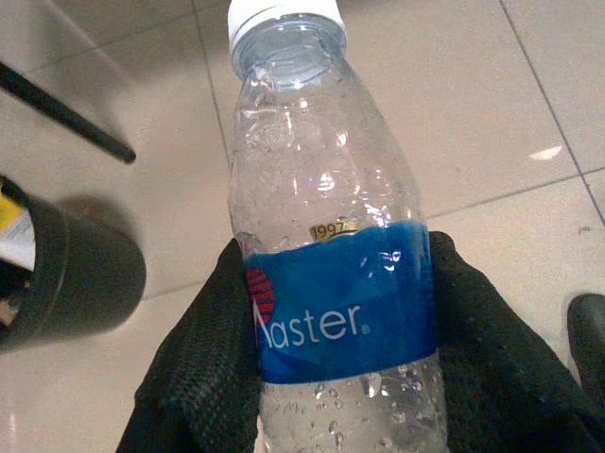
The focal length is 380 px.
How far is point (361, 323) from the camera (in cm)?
6.8
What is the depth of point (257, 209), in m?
0.08
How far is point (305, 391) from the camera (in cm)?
7.0
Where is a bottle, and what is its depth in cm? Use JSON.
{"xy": [331, 233], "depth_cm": 7.3}
